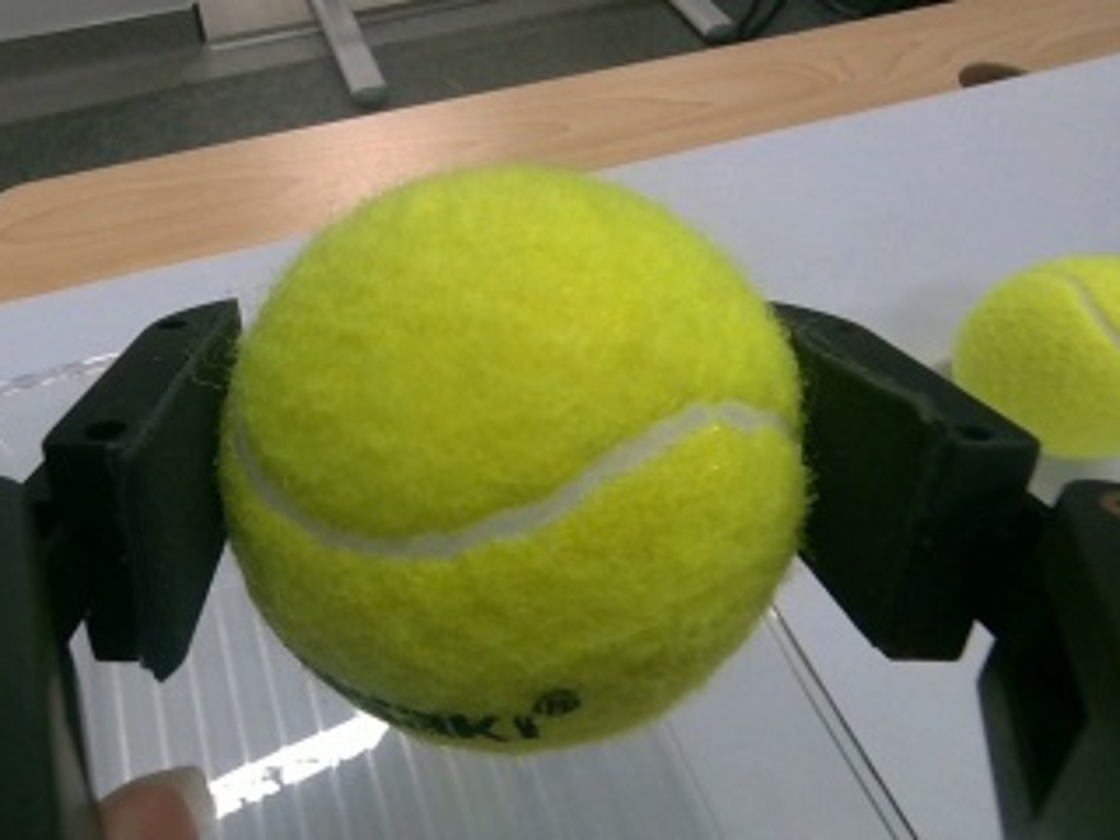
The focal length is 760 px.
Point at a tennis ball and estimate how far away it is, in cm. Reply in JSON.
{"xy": [512, 463], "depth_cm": 5.6}
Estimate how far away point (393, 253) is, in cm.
6.3
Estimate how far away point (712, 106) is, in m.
0.417
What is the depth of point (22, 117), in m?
1.457
